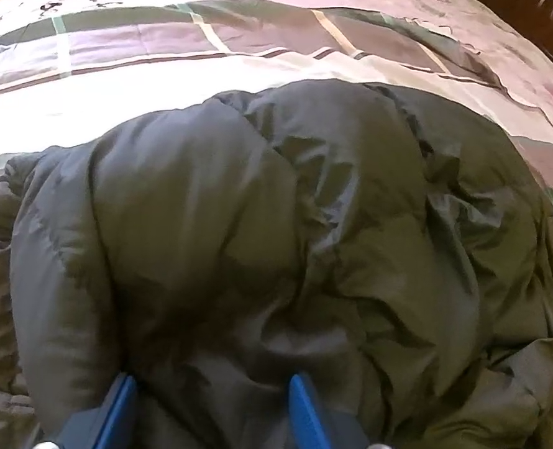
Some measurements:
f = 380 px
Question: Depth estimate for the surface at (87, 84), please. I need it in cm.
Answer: 37.2

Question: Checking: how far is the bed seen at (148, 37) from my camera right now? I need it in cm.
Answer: 46.3

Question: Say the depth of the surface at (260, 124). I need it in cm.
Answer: 14.4

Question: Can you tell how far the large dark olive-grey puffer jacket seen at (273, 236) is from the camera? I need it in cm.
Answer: 12.1

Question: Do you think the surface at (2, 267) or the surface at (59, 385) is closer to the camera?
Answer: surface at (59, 385)

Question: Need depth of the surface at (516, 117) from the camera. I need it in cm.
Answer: 54.0

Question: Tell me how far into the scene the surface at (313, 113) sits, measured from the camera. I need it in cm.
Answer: 14.7

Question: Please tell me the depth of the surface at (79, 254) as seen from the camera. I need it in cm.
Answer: 11.1

